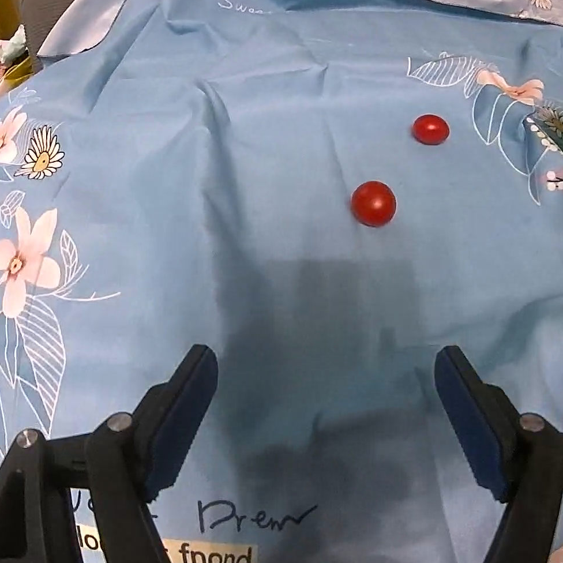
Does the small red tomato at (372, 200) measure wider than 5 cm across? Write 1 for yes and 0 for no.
0
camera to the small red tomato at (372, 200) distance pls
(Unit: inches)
8.4 in
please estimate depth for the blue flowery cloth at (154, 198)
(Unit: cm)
21.8 cm
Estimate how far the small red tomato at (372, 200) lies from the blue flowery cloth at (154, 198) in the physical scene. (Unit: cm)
14.6 cm
